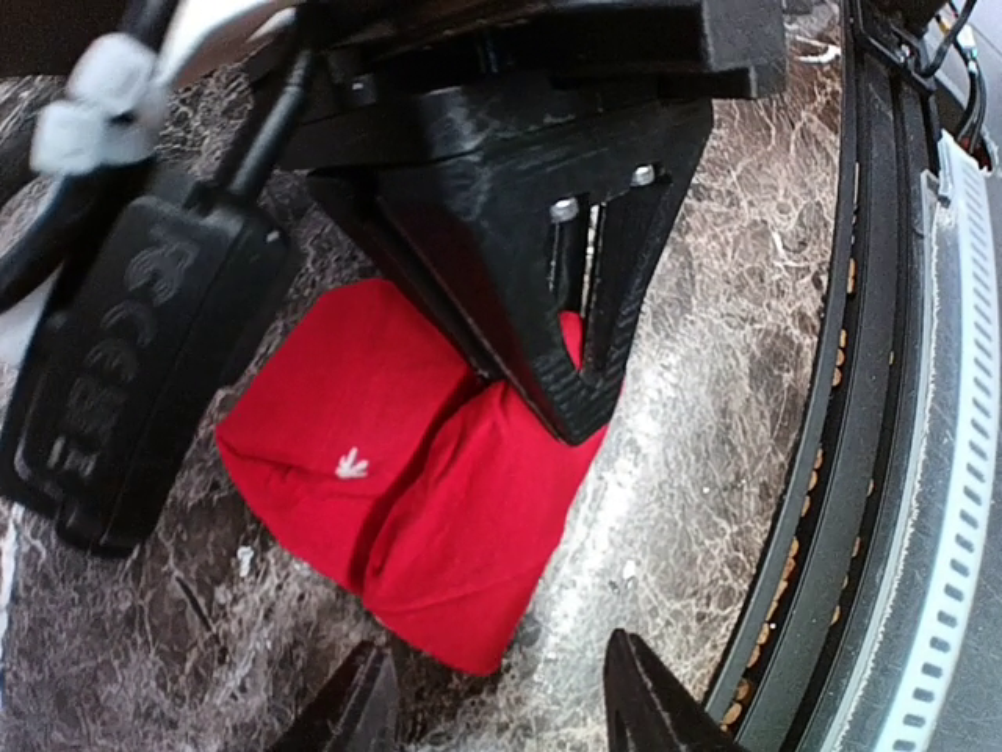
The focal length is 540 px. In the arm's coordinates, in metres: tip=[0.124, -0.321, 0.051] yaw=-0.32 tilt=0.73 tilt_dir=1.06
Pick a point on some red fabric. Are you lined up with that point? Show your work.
Red fabric: pixel (443, 539)
Spot straight below the gripper: (487, 643)
Gap right in the picture ≈ -0.008 m
Gap up in the picture ≈ 0.022 m
Picture right, in the arm's axes = (cos(yaw), sin(yaw)) = (cos(-0.32), sin(-0.32)) = (0.949, -0.315)
Picture up, in the arm's axes = (-sin(yaw), cos(yaw)) = (0.315, 0.949)
Move = gap right · picture right + gap up · picture up = -0.008 · (0.949, -0.315) + 0.022 · (0.315, 0.949) = (-0.001, 0.023) m
Target = tip + move = (0.124, -0.321) + (-0.001, 0.023) = (0.123, -0.298) m
Length of the move = √((-0.001)² + 0.023²) = 0.023 m
Lined up (within 0.02 m)? 0.023 ≥ 0.02, so no
